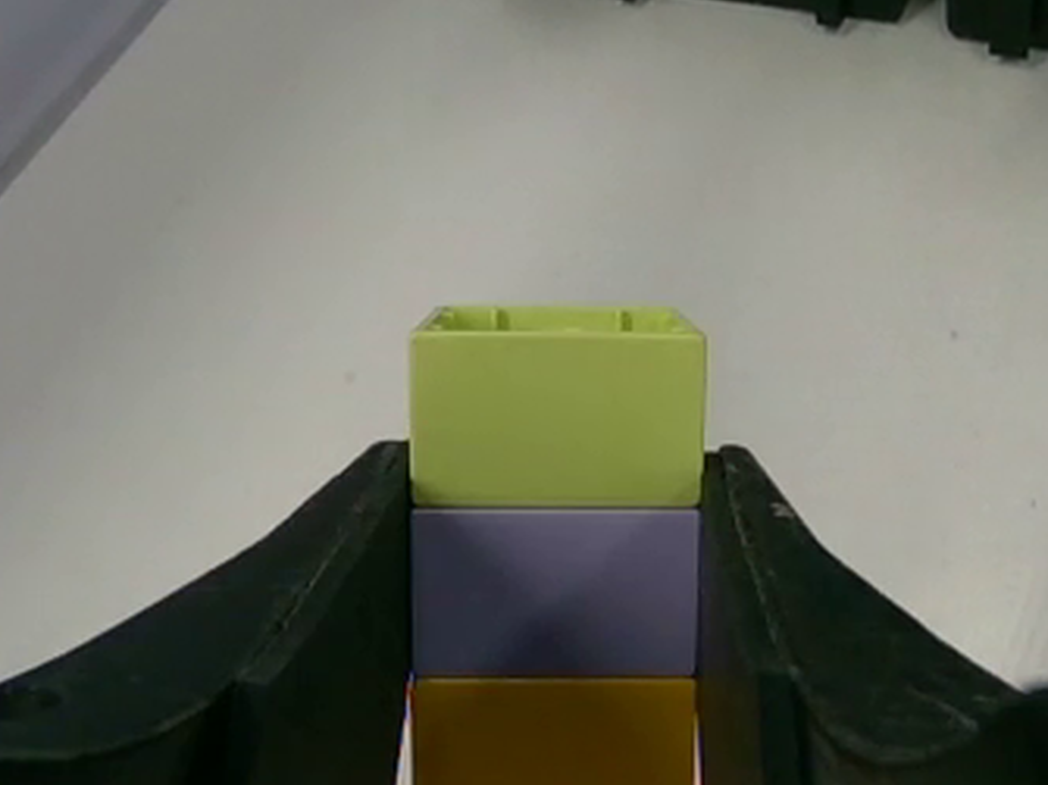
**Question:** In the image, to move the lavender brick located at [536, 592] to the lime brick located at [536, 405], is the direction down or up?
**Answer:** up

**Question:** Does the lime brick located at [536, 405] have a width larger than 70 mm?
**Answer:** No

